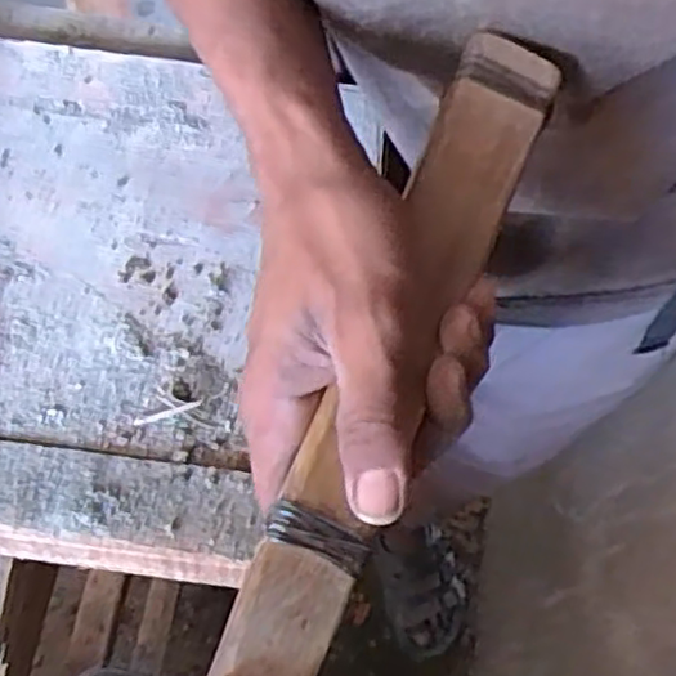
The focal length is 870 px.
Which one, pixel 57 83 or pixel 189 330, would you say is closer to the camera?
pixel 189 330

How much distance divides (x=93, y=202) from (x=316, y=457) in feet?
0.63

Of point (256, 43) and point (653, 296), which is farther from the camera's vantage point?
point (653, 296)

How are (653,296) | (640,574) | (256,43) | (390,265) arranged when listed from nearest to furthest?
(390,265)
(256,43)
(653,296)
(640,574)

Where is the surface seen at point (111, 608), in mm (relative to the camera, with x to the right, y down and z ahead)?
(-198, 236, 732)

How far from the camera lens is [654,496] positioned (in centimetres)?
82.9

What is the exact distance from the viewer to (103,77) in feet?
1.41

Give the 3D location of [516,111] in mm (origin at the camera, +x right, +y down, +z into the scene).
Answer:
(66, -85, 346)

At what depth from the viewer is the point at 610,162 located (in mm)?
423

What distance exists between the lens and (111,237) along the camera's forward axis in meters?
0.39

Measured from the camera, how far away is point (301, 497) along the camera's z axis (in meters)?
0.27

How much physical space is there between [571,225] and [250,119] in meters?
0.24

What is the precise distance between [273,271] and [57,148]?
177 mm

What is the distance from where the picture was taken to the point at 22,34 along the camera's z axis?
440 mm

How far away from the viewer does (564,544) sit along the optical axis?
3.234 feet

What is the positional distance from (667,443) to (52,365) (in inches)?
24.66

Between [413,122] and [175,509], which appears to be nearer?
[175,509]

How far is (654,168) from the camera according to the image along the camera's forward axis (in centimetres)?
41.3

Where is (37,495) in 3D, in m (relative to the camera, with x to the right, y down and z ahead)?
(-0.121, 0.063, 0.337)

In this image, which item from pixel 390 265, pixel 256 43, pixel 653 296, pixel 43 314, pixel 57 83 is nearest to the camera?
pixel 390 265

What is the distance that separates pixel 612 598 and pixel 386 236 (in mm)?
703

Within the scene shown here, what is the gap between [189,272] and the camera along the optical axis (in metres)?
0.39

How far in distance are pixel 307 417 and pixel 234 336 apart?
0.342ft
